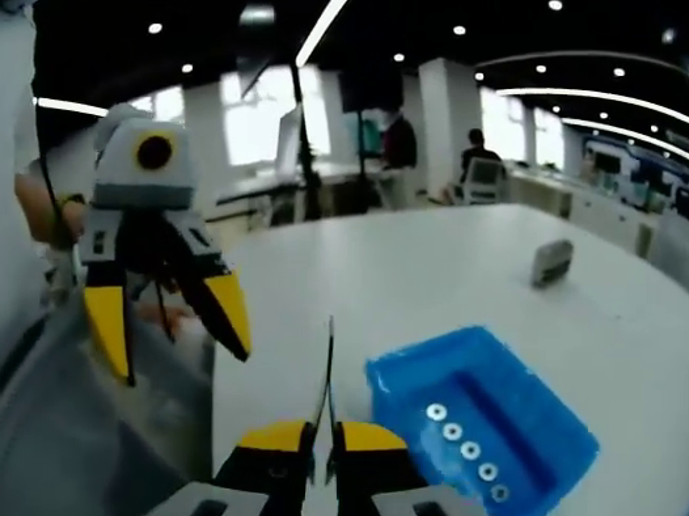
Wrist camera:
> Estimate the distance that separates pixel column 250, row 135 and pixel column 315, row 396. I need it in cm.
411.3 cm
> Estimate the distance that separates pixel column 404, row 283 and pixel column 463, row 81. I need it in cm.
405.1 cm
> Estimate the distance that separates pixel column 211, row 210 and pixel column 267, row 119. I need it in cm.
160.0 cm
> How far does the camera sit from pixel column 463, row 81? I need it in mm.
3112 mm
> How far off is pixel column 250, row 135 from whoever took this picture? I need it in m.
3.620 m
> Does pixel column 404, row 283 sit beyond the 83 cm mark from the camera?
no
